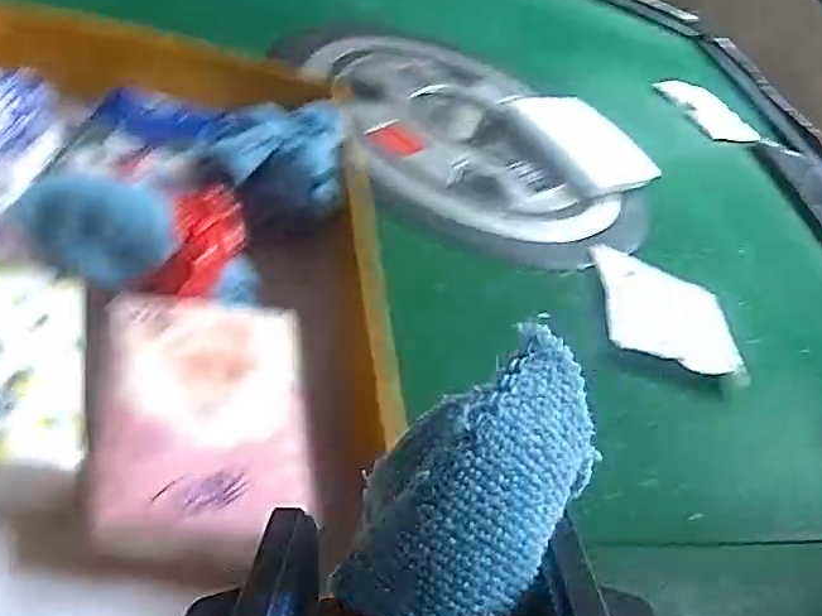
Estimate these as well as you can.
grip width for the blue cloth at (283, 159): 1.6 inches
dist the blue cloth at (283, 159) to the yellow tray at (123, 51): 3.6 inches
